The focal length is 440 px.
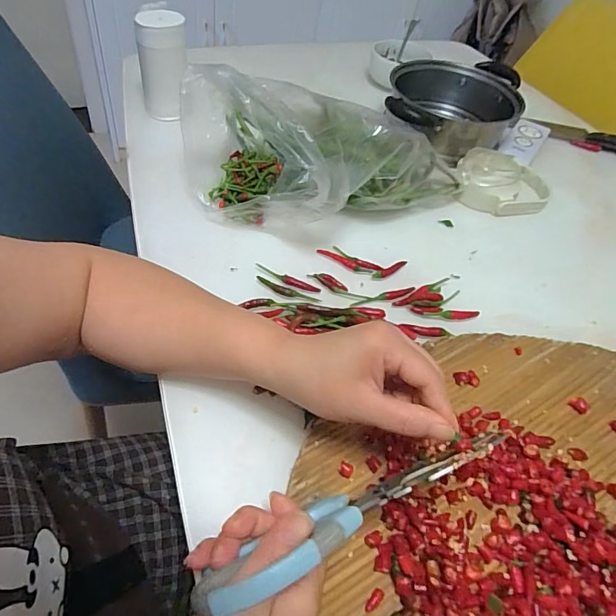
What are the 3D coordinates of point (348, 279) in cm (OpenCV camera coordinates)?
(4.2, -3.2, 49.9)

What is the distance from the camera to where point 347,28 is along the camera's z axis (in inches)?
64.62

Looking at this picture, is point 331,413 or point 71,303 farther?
point 71,303

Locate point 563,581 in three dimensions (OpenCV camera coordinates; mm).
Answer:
(166, 179, 327)

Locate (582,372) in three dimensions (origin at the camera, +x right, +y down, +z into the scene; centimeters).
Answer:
(25.3, 5.8, 45.4)

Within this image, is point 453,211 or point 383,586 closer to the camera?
point 383,586

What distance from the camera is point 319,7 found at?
1.559 m

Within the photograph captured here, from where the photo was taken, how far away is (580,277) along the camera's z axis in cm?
56.3

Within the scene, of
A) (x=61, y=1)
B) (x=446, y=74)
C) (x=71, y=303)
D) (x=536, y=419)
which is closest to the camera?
(x=71, y=303)

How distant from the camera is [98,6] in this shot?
1.332 meters

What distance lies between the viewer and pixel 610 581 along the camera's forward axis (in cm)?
33.2

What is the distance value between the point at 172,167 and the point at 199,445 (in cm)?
36.8

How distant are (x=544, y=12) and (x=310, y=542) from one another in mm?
1983

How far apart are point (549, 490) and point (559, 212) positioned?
0.415 m

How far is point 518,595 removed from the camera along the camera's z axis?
32.0 centimetres

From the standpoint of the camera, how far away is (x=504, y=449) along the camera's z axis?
0.375m

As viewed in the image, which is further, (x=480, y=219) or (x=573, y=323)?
(x=480, y=219)

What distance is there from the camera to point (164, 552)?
50.6 centimetres

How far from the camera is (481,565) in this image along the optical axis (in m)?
0.328

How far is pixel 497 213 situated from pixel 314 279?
28.6cm

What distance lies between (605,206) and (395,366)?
1.758 feet

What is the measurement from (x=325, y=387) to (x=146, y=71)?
1.769ft

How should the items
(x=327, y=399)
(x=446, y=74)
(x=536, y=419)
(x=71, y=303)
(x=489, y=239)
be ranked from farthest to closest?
(x=446, y=74) > (x=489, y=239) > (x=536, y=419) > (x=71, y=303) > (x=327, y=399)
